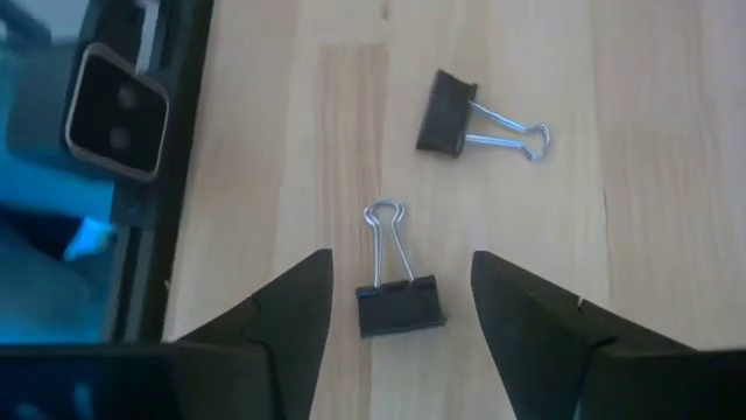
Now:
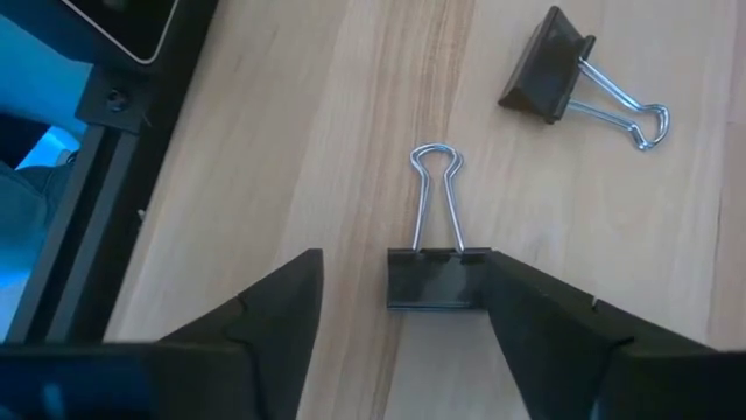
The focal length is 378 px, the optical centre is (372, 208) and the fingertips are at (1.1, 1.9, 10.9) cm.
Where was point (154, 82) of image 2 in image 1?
[159, 187]
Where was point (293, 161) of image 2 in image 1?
[271, 228]
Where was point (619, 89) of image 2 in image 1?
[506, 118]
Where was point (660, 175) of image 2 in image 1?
[553, 180]
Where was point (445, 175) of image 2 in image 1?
[392, 223]
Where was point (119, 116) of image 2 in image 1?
[139, 217]
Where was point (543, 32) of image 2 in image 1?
[436, 88]
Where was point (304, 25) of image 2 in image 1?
[262, 117]
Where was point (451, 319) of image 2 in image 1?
[410, 339]
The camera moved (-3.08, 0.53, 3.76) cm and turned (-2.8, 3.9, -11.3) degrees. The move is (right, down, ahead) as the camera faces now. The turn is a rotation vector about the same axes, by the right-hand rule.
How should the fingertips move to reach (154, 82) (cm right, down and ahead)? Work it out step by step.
In image 1: (159, 187)
Lens distortion: small
Corrected for the turn = (159, 187) rotated by (2.8, -3.9, 11.3) degrees = (133, 121)
Parallax in y = 121 − 82 = 39 px
Pixels from centre = 121 − 208 = -87 px
Depth = (focal length × move down − pixels from centre × move ahead) ÷ parallax = (378 × 0.53 − (-87) × 3.76) ÷ 39 = (200.34 − (-327.12)) ÷ 39 = 527.46 ÷ 39 = 13.5 cm
Right of the camera ≈ -7.9 cm
Down from the camera ≈ -4.6 cm
From the fingertips = (right, down, depth) − fingertips = (-7.9, -4.6, 13.5) − (1.1, 1.9, 10.9) = (-9.0, -6.5, 2.6) cm
Between the fingers? no
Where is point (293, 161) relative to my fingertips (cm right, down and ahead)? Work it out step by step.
In image 1: (271, 228)
Lens distortion: small
Corrected for the turn = (271, 228) rotated by (2.8, -3.9, 11.3) degrees = (243, 187)
Parallax in x = 243 − 293 = -50 px
Pixels from centre = 243 − 372 = -129 px
Depth = (focal length × move right − pixels from centre × move ahead) ÷ parallax = (378 × (-3.08) − (-129) × 3.76) ÷ (-50) = (-1164.24 − (-485.04)) ÷ (-50) = -679.2 ÷ (-50) = 13.6 cm
Right of the camera = (x − centre x) × depth ÷ focal length = (293 − 372) × 13.6 ÷ 378 = -2.8 cm
Down from the camera = (y − centre y) × depth ÷ focal length = (161 − 208) × 13.6 ÷ 378 = -1.7 cm
From the fingertips = (right, down, depth) − fingertips = (-2.8, -1.7, 13.6) − (1.1, 1.9, 10.9) = (-3.9, -3.6, 2.7) cm
Between the fingers? no
